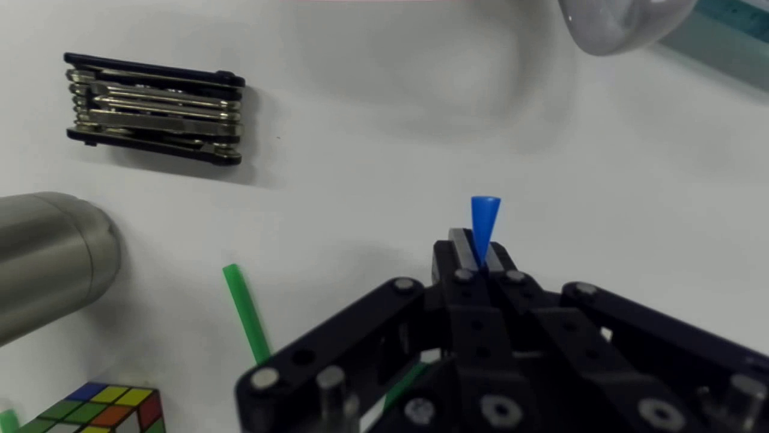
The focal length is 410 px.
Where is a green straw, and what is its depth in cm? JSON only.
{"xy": [247, 313], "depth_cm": 23.7}
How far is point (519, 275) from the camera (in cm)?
13.1
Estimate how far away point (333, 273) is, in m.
0.23
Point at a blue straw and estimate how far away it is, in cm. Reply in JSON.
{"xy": [484, 210], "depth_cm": 14.9}
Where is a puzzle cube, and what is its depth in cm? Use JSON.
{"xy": [111, 409], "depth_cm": 24.4}
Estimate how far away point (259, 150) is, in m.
0.22
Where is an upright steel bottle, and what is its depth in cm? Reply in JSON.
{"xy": [51, 258], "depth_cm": 20.1}
